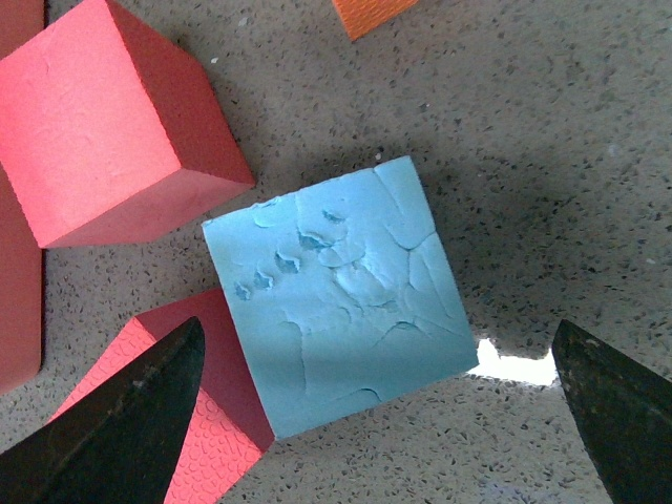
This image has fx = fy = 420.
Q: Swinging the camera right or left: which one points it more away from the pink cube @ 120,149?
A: right
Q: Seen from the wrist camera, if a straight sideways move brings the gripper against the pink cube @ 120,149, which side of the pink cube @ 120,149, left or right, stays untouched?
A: left
